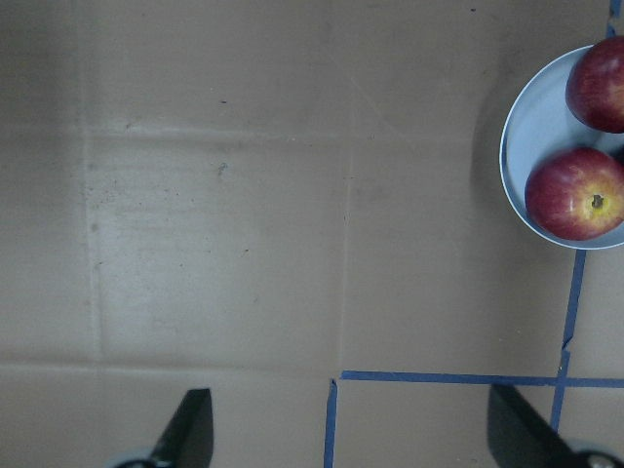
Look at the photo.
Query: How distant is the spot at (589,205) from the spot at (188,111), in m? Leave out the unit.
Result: 0.356
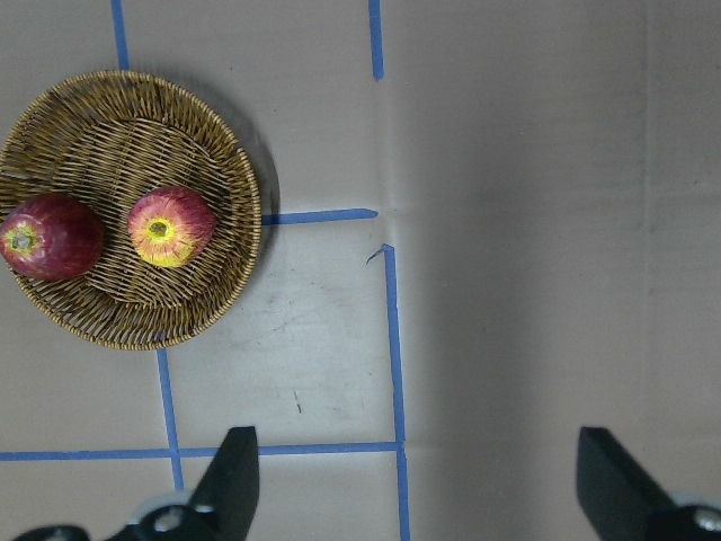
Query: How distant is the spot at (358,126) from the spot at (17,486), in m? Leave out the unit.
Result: 0.547
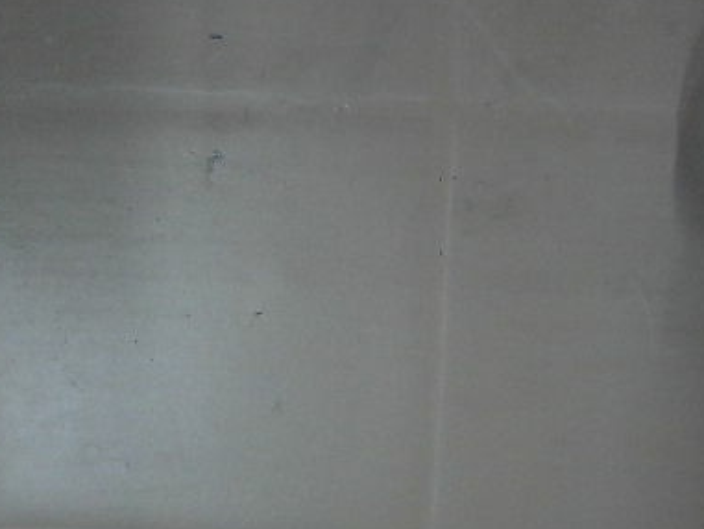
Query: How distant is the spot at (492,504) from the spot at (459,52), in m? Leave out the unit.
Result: 0.243
